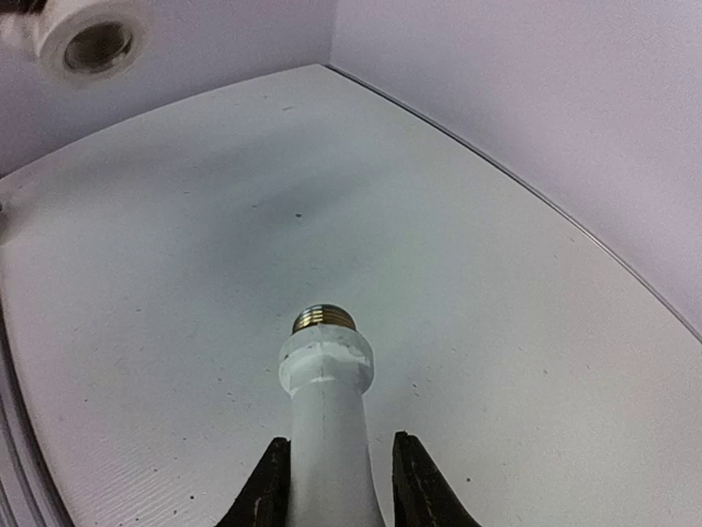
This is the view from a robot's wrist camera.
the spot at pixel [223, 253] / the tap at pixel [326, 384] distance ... 33.0 centimeters
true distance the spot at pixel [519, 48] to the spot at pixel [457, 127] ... 19.7 centimeters
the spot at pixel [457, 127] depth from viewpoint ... 64.9 centimeters
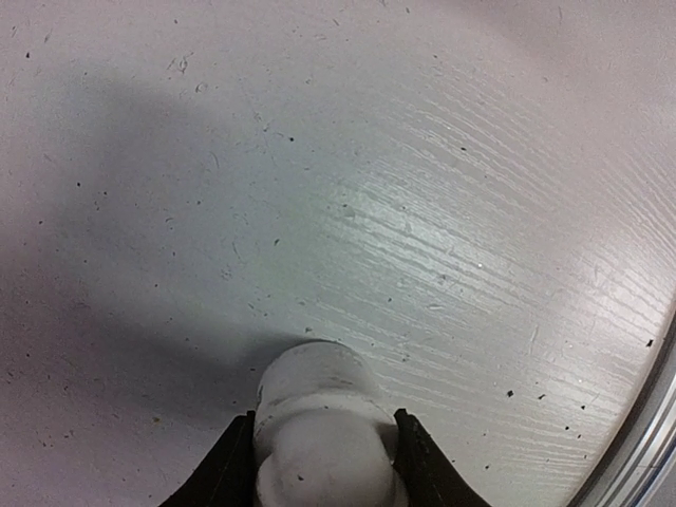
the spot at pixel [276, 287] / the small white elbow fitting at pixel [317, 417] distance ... 4.0 centimeters
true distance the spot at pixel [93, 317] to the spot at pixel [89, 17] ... 9.6 centimeters
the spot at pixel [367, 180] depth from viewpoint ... 10.0 centimeters
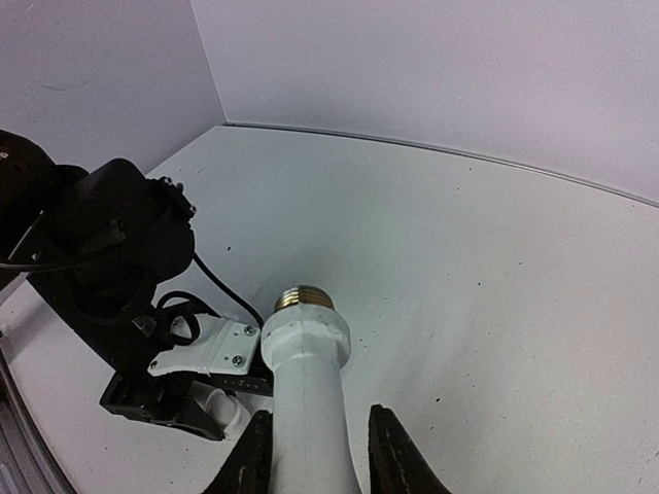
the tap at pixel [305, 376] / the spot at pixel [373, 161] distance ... 54.5 centimeters
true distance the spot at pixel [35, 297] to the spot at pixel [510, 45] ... 89.8 centimeters
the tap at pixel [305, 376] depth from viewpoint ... 8.5 centimeters
